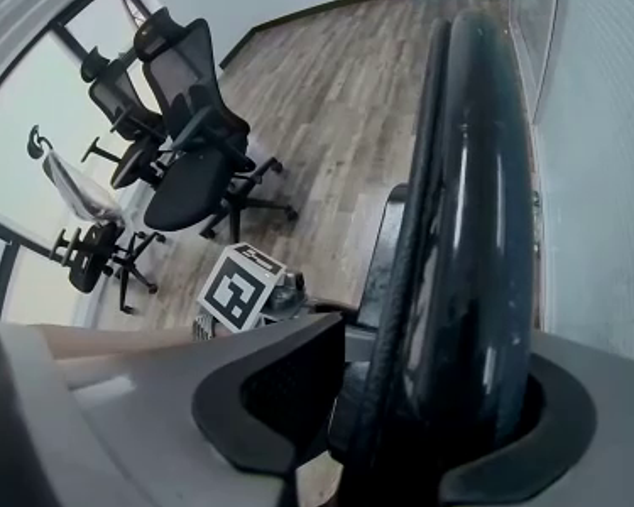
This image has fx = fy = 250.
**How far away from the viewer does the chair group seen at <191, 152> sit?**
about 112.3 centimeters

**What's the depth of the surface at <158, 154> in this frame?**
about 160.7 centimeters

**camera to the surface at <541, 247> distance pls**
about 71.4 centimeters

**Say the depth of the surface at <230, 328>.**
about 27.2 centimeters

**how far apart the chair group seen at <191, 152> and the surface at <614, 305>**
about 152.4 centimeters

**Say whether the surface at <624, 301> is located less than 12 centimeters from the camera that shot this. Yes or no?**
no

